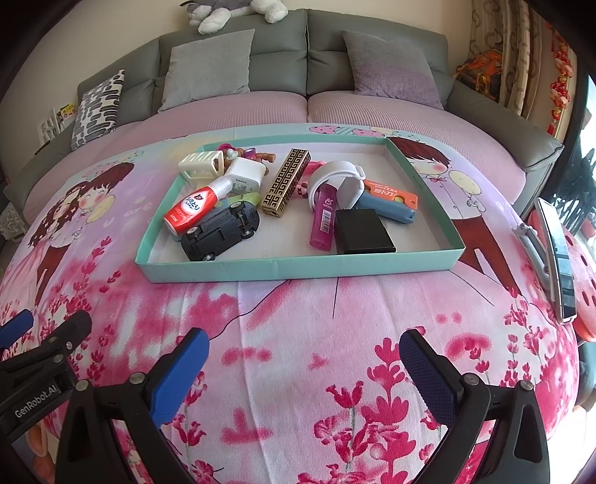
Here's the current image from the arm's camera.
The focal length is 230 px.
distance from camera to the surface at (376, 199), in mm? It's about 216 millimetres away.
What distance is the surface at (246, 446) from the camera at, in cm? Looks like 10.1 centimetres.
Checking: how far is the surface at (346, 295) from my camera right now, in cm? It's about 17.1 centimetres away.
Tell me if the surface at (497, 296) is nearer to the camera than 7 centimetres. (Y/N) N.
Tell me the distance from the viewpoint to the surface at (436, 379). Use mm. Roughly 68 millimetres from the viewpoint.
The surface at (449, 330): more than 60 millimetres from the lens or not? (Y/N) Y.
